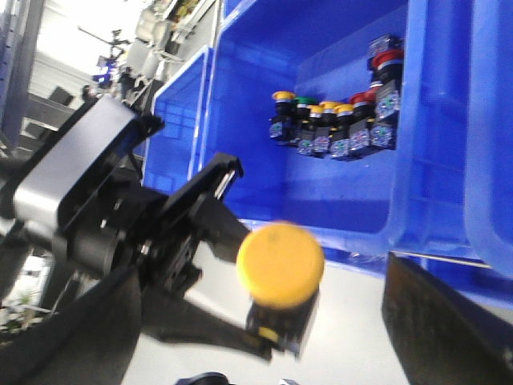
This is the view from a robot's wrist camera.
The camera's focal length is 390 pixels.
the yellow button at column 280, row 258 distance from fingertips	56mm
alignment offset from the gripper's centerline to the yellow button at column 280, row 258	right by 8mm; down by 20mm
